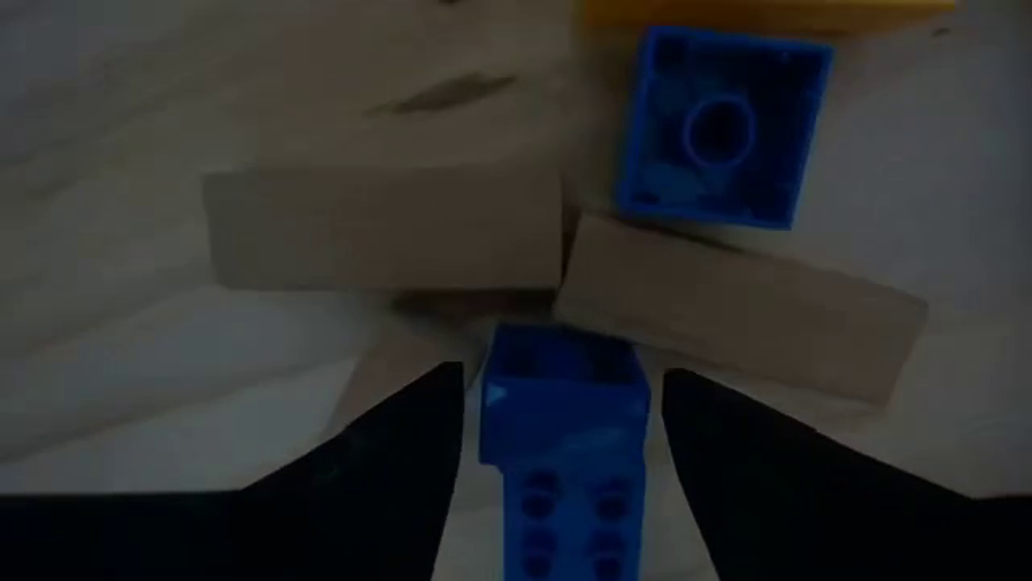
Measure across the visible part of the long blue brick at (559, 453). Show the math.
Physical size ≈ 3.3 cm
Endpoints: (480, 450), (644, 457)
Apparent size = sqrt((644 - 480)^2 + (457 - 450)^2) = 164 px
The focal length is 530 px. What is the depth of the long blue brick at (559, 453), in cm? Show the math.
Distance = focal length * physical size / apparent size = 530 * 3.3 / 164 = 10.7 cm
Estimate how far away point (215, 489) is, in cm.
14.7
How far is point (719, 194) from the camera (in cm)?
10.3
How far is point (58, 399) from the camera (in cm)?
14.2
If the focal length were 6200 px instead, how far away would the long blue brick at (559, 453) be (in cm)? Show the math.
Distance = focal length * physical size / apparent size = 6200 * 3.3 / 164 = 124.8 cm
